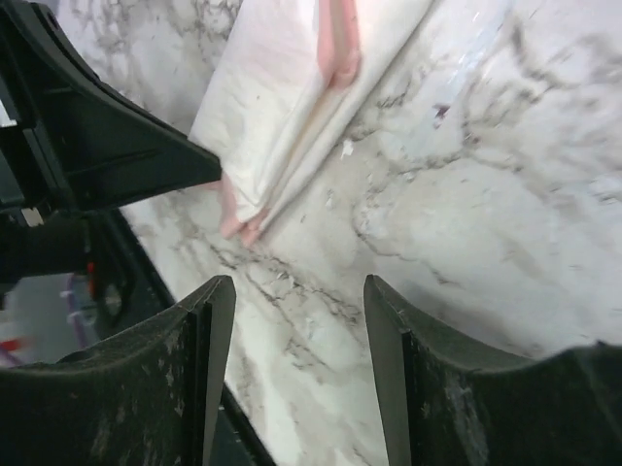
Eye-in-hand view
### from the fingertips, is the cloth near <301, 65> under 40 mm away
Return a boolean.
False

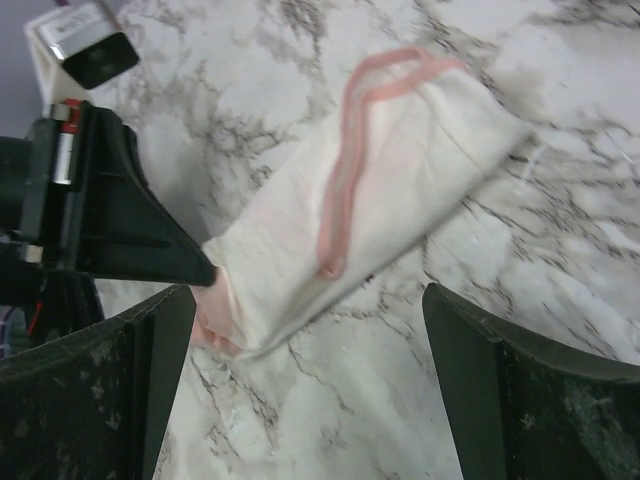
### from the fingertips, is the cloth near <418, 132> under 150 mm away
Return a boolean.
True

